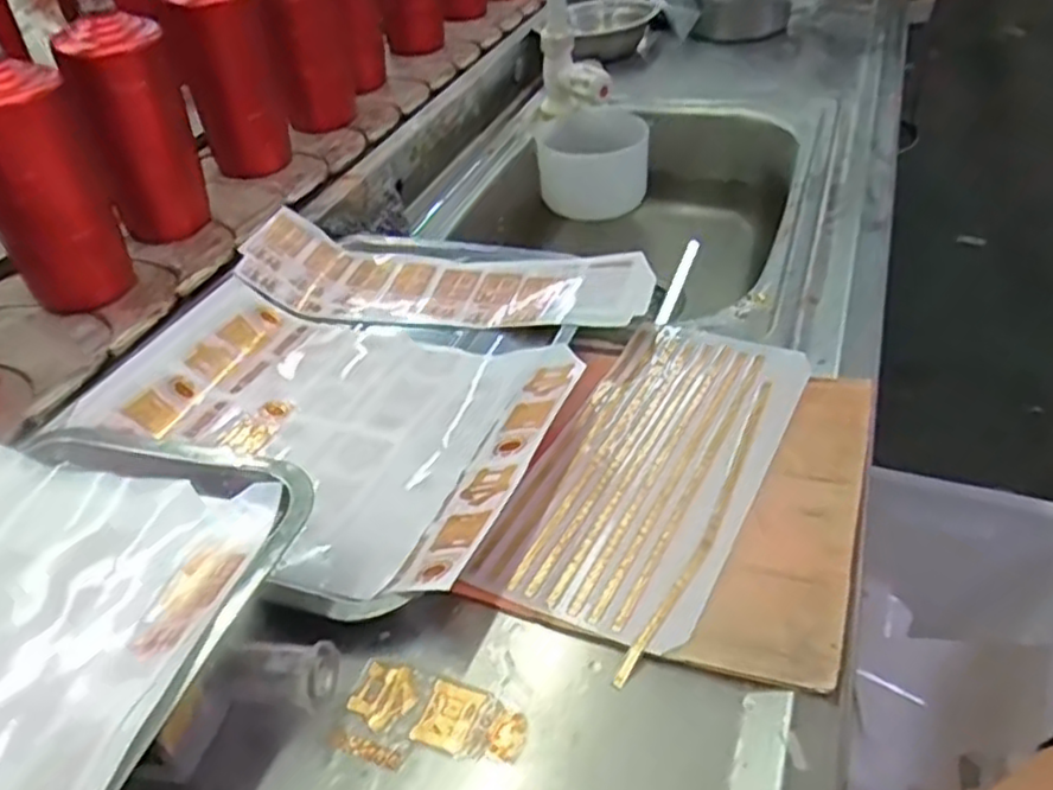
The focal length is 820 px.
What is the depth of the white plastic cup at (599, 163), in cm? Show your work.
Endpoints: (592, 106), (592, 221)
Actual span ≈ 12.9 cm
Span in pixels = 221 − 106 = 115 px
Distance from the camera = focal length × actual span ÷ span in pixels = 820 × 12.9 ÷ 115 = 92.0 cm
